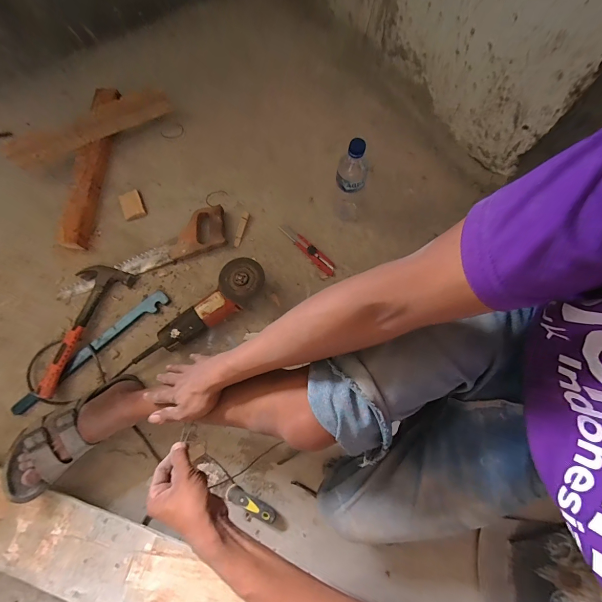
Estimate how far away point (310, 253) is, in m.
0.78
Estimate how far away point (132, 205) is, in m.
0.80
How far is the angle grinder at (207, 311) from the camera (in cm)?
69.3
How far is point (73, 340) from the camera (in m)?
0.70
